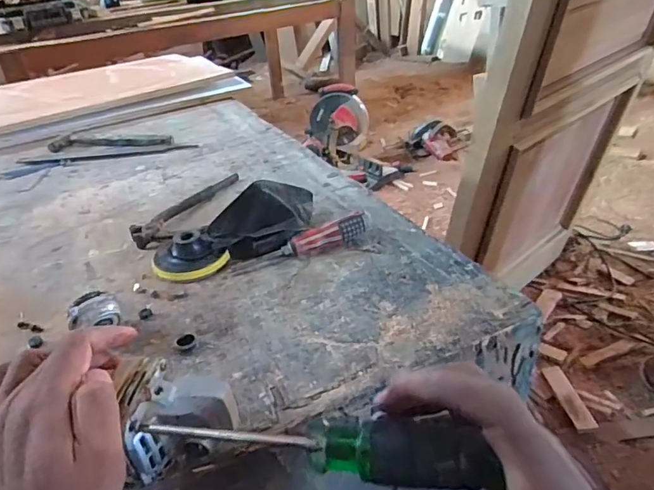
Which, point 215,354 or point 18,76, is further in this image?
point 18,76

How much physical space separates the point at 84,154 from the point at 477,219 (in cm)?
82.1

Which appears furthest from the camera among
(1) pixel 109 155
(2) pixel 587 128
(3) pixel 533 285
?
(3) pixel 533 285

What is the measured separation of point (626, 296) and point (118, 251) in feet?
5.236

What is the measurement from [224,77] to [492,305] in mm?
1103

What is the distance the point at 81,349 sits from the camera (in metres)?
0.309

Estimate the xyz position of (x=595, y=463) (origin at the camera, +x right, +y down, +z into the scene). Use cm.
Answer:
(57.5, 46.9, 106.5)

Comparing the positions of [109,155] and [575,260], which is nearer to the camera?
[109,155]

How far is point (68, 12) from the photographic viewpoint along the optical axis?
223.1 cm

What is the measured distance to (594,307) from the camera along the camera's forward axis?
1525mm

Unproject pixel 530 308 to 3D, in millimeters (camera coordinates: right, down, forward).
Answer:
(185, 58, 451)

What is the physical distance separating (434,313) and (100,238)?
0.460m

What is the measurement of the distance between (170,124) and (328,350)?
0.831 m

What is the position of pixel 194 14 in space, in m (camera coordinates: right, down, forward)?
(-0.696, -1.201, 2.474)

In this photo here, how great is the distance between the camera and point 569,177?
1.418m

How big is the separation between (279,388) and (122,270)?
0.288 m

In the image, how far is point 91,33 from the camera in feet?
7.275

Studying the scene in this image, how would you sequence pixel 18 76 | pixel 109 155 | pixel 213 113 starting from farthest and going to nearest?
pixel 18 76, pixel 213 113, pixel 109 155

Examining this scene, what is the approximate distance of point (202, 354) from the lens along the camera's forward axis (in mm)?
436

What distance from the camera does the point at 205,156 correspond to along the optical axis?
2.894 feet

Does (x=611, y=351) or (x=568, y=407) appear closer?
(x=568, y=407)

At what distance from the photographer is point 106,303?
0.450 metres

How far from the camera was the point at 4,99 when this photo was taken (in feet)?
4.486
